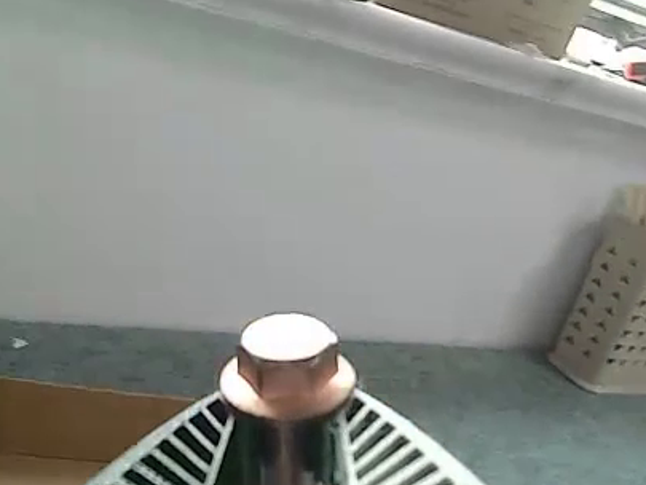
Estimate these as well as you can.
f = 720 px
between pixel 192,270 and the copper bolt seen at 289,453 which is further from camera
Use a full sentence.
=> Comparing how far pixel 192,270 and the copper bolt seen at 289,453 are from the camera, the farther is pixel 192,270.
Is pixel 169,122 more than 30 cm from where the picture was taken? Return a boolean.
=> True
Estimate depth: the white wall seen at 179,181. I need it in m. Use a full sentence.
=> In this image, the depth of the white wall seen at 179,181 is roughly 0.500 m.
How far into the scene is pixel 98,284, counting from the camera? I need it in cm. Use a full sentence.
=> Relative to the camera, pixel 98,284 sits at a depth of 51.1 cm.
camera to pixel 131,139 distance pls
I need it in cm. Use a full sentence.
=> Pixel 131,139 appears at a camera distance of 47.5 cm.
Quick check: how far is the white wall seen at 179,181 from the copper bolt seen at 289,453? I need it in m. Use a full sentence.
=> Measured point to point, the white wall seen at 179,181 and the copper bolt seen at 289,453 are 0.403 m apart.
